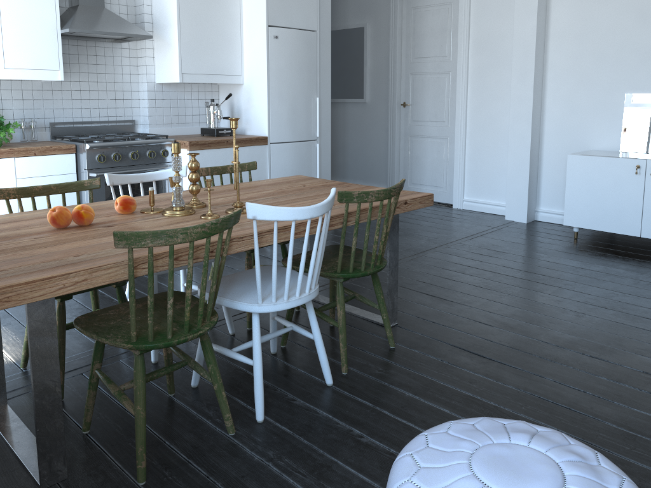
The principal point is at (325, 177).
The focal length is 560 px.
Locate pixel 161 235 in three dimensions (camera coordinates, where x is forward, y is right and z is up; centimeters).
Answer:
(167, -49, -17)

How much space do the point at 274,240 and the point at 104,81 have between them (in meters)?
3.22

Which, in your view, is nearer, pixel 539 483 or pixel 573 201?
pixel 539 483

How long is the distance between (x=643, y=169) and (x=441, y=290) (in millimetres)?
2054

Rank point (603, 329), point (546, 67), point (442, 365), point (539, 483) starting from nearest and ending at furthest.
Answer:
point (539, 483) → point (442, 365) → point (603, 329) → point (546, 67)

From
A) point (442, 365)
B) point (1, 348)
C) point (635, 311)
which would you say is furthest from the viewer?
point (635, 311)

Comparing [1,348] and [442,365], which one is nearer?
[1,348]

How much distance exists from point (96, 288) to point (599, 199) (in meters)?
3.92

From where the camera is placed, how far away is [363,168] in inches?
278

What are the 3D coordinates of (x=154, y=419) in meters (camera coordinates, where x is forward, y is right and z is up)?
(2.12, -0.65, -0.92)

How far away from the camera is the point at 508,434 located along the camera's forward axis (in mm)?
1399

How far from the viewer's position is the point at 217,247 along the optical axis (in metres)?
1.87

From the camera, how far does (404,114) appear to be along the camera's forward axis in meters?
6.62

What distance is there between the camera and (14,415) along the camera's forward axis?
2.12 m

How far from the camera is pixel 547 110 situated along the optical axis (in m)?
5.37

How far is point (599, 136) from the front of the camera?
16.6ft

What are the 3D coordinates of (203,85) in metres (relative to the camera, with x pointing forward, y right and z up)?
(5.12, -1.12, 0.84)

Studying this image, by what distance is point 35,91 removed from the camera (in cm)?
424

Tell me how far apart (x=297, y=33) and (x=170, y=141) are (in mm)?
1491

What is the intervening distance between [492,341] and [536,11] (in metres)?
3.50

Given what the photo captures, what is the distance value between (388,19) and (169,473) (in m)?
5.66

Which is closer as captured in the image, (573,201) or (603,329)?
(603,329)

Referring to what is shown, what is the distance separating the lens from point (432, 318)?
122 inches
